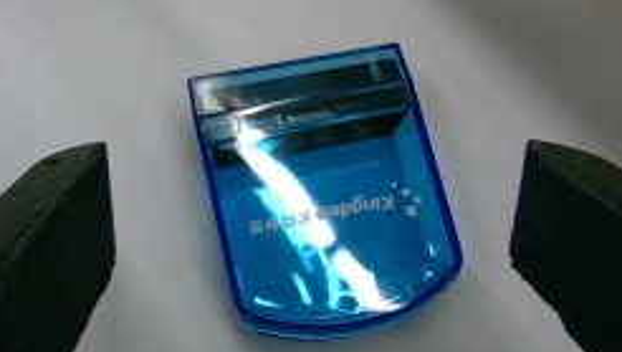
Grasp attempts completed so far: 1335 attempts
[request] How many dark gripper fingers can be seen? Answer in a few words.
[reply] Two gripper fingers.
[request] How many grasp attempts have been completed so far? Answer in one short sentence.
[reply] So far, 1335 grasp attempts have been completed.
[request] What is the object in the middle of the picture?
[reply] It is a see-through blue plastic case with a rounded end.
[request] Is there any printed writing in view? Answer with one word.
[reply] Yes
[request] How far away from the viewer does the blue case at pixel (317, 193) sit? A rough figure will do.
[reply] 115 millimeters
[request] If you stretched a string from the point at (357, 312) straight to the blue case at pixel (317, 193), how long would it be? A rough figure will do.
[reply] 25 millimeters
